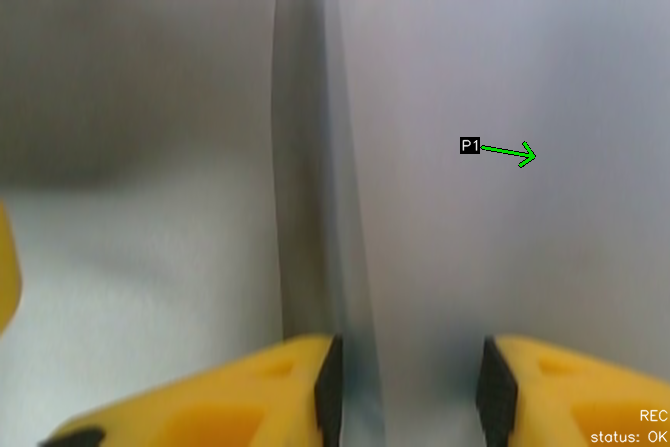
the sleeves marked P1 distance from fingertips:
3.7 centimetres
